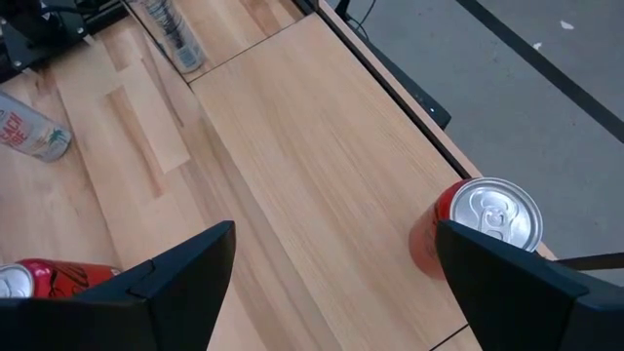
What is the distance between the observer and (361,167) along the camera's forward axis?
1.142 feet

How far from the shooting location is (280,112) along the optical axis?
1.258 ft

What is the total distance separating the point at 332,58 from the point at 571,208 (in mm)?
1214

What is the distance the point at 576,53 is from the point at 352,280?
5.407 ft

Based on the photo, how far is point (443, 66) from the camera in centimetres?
140.1

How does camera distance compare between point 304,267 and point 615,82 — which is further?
point 615,82

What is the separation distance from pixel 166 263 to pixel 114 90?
20.15 inches

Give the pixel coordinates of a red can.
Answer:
(484,226)

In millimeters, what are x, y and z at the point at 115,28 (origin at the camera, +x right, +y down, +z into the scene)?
(-325, -249, 527)

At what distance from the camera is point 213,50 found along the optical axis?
1.600 ft

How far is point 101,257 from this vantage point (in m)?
0.393

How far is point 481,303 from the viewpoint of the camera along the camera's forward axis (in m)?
0.083

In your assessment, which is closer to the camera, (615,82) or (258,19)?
(258,19)

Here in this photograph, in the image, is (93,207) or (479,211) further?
(93,207)

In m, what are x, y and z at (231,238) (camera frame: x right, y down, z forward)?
(-0.025, 0.020, 0.102)

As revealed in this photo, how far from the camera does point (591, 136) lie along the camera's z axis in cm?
122.2

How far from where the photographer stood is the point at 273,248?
374 mm

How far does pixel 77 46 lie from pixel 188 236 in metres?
0.399
